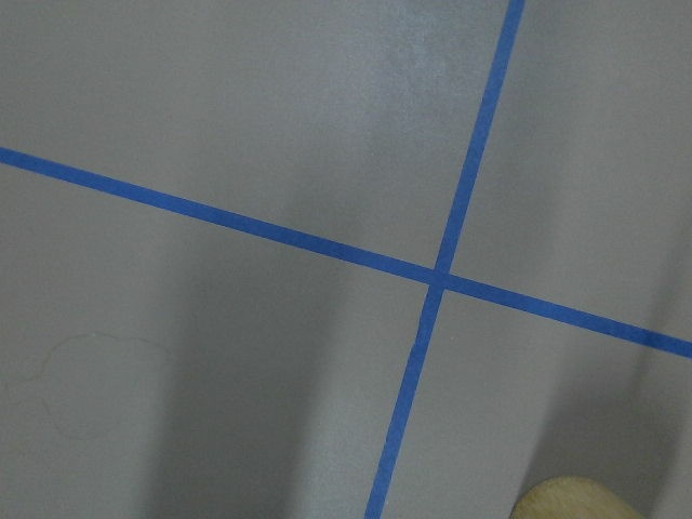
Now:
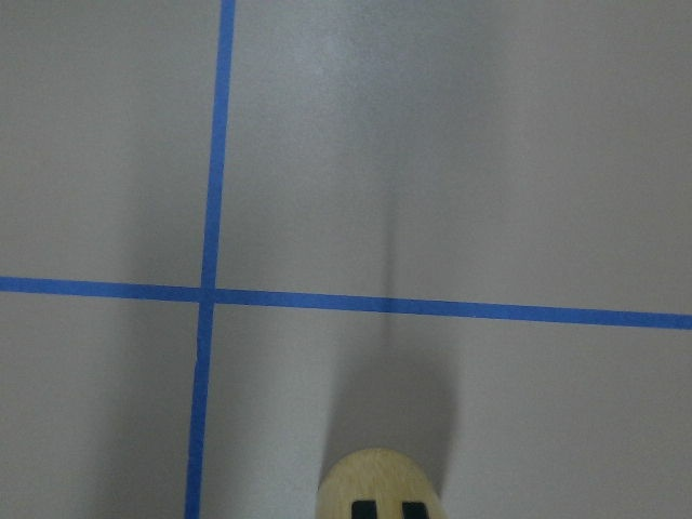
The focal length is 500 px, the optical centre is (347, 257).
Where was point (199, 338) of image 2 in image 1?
[421, 323]
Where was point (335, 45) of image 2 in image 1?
[628, 48]
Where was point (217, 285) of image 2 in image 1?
[452, 271]
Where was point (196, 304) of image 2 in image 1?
[425, 285]
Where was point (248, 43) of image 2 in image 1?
[536, 25]
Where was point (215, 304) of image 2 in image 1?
[445, 290]
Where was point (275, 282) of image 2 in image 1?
[512, 282]
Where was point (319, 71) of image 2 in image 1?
[605, 72]
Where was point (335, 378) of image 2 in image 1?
[555, 397]
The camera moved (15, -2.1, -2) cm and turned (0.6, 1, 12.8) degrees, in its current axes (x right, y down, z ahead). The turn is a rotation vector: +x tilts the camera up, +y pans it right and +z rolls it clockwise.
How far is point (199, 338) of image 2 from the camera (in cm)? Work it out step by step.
Match in image 1: (421, 323)
Lens distortion: small
With the camera's turn undone = (421, 323) rotated by (-0.6, -1, -12.8) degrees = (426, 311)
Shift in x = 426 - 199 = 227 px
Pixels from centre = 426 - 347 = 79 px
Depth = (focal length × move right - pixels from centre × move ahead) / shift = (500 × 15 - 79 × (-2)) / 227 = (7500 - (-158)) / 227 = 7658 / 227 = 33.7 cm
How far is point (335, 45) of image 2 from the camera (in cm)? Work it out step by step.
Match in image 1: (628, 48)
Lens distortion: small
With the camera's turn undone = (628, 48) rotated by (-0.6, -1, -12.8) degrees = (564, 1)
Shift in x = 564 - 335 = 229 px
Pixels from centre = 564 - 347 = 217 px
Depth = (focal length × move right - pixels from centre × move ahead) / shift = (500 × 15 - 217 × (-2)) / 229 = (7500 - (-434)) / 229 = 7934 / 229 = 34.6 cm
